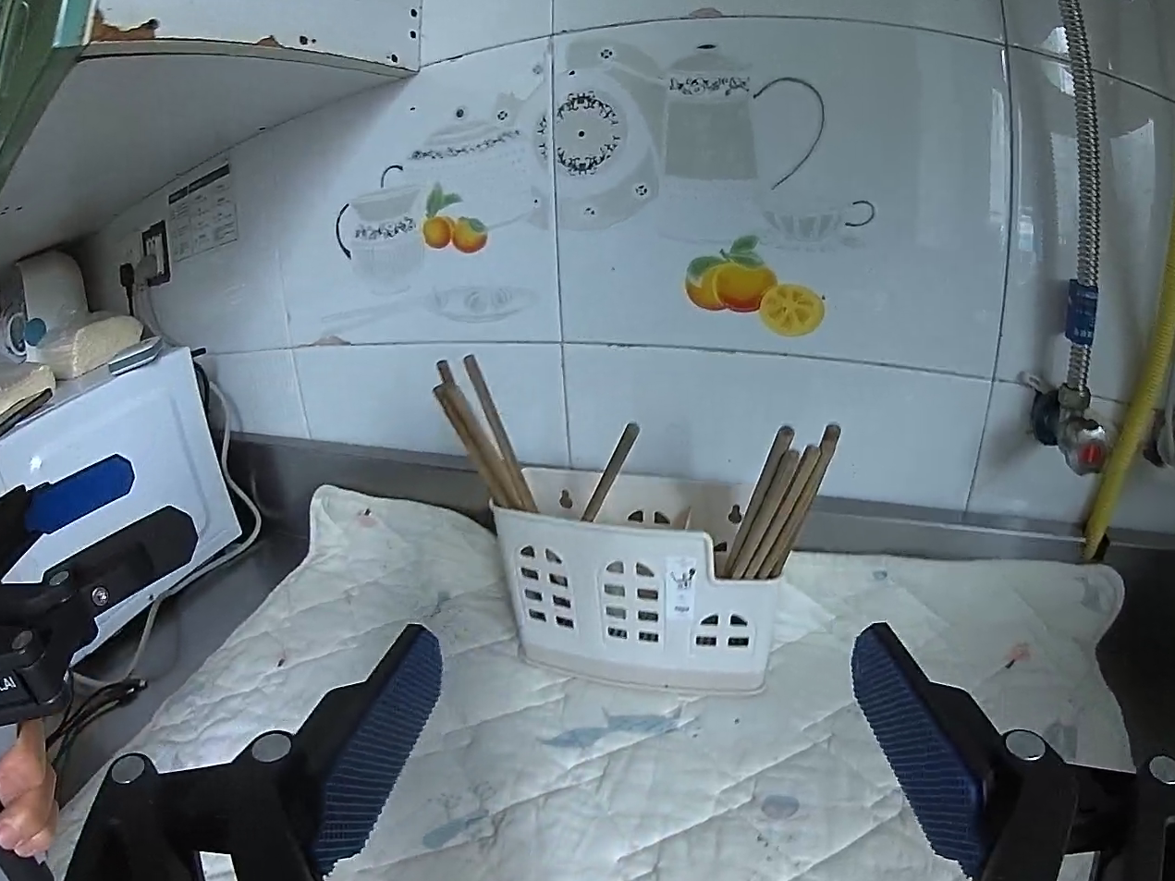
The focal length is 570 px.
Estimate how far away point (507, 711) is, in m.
0.380
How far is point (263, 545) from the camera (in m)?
0.588
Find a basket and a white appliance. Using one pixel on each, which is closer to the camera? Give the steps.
Basket: pixel (621, 597), depth ≈ 36.8 cm
White appliance: pixel (164, 418), depth ≈ 44.3 cm
Comparison: 36.8 < 44.3
Closer to the camera: basket
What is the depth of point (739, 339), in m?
0.398
